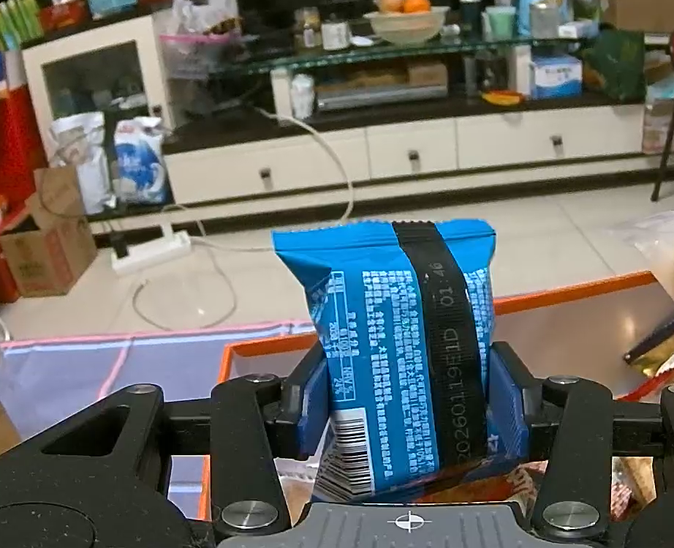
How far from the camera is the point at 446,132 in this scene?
1394mm

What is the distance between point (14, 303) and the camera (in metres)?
1.410

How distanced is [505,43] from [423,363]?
1434 mm

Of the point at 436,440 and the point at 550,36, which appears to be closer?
the point at 436,440

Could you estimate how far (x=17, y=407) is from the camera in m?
0.324

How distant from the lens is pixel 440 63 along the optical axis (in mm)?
1411

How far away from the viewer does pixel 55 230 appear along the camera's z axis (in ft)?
4.469

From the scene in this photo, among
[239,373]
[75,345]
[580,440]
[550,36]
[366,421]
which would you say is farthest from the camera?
[550,36]

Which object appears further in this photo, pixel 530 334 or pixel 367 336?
pixel 530 334

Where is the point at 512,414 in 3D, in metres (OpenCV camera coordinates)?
(0.036, 0.030, 0.106)

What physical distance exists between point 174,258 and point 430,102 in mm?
832

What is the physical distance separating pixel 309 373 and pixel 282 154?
1.372 metres

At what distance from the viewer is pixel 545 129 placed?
1375 mm

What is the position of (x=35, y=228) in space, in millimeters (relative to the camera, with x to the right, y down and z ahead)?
(-859, -108, 1371)

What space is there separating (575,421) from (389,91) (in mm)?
1465

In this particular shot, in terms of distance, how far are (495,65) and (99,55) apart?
4.020 ft

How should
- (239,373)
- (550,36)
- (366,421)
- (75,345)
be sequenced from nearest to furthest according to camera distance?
1. (366,421)
2. (239,373)
3. (75,345)
4. (550,36)

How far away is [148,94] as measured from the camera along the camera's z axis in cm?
148.8

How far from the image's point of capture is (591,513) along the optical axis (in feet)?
0.202

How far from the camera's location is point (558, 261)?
121.4cm

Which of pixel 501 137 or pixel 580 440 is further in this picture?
pixel 501 137

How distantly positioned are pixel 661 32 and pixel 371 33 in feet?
2.928

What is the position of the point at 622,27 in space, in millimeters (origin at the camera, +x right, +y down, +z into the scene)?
(832, -729, 1338)
